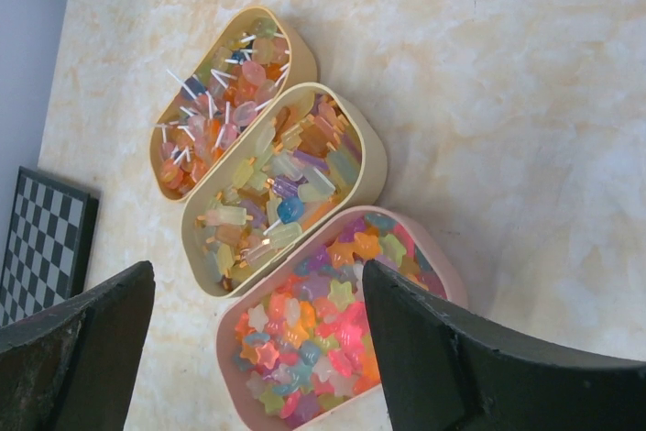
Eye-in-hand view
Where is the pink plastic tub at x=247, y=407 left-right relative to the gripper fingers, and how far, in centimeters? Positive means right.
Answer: -1.2
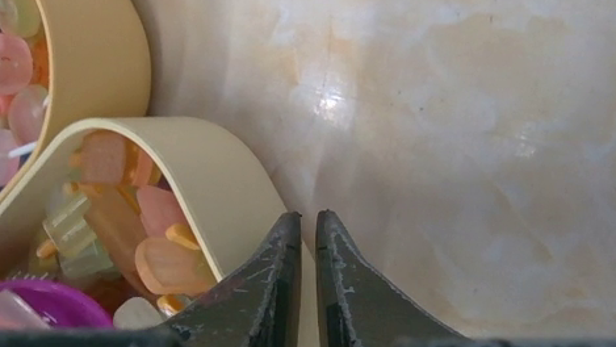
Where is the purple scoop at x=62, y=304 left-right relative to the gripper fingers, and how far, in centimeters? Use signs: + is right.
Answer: -7.7
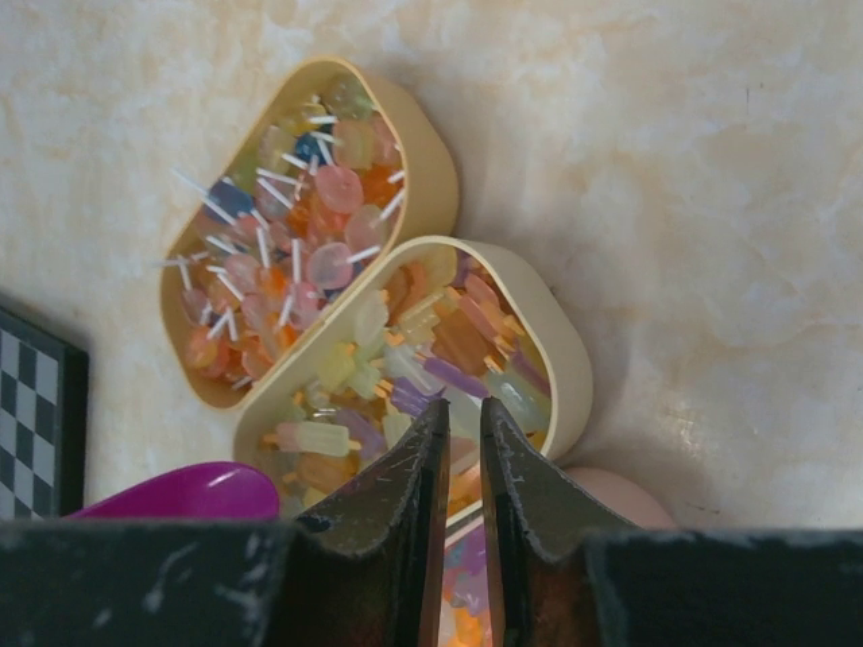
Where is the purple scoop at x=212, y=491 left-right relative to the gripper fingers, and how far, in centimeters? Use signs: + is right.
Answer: -12.7
